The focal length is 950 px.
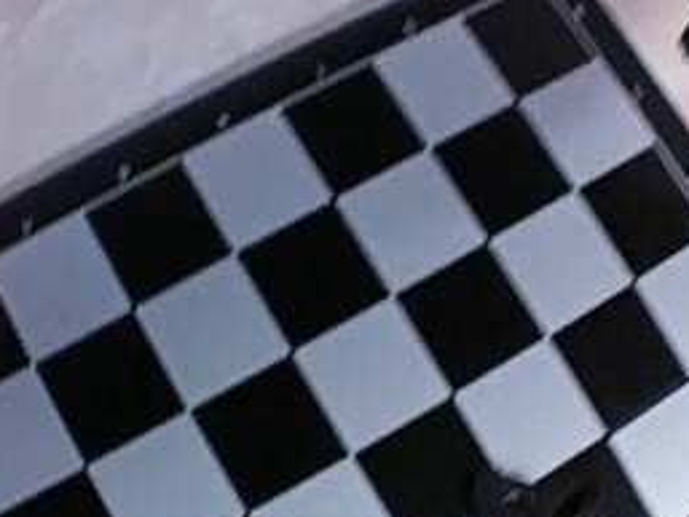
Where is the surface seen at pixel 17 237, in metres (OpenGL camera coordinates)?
(-0.092, 0.006, -0.256)

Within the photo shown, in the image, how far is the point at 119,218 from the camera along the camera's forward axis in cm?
26.0

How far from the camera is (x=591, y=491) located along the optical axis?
0.25 meters

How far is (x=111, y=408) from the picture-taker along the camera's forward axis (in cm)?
24.6

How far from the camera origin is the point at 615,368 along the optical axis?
10.15 inches

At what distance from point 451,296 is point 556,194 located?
0.04 m

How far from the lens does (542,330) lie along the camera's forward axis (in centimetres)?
25.9

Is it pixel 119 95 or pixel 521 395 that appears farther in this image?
pixel 119 95

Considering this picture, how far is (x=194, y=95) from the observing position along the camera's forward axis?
288mm

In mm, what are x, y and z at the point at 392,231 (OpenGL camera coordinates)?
(13, 7, -263)

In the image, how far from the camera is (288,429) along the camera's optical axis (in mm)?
248

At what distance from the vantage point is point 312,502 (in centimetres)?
24.3

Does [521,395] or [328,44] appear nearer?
[521,395]

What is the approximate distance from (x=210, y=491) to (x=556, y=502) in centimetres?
9.3

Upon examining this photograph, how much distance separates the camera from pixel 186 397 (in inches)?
9.77

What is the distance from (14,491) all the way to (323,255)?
4.17 inches

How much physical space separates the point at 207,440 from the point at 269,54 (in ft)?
0.40

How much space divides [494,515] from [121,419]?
101mm

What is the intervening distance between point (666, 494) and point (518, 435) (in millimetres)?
46

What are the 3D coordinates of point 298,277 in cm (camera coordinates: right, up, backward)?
(-1.2, -0.5, -25.8)
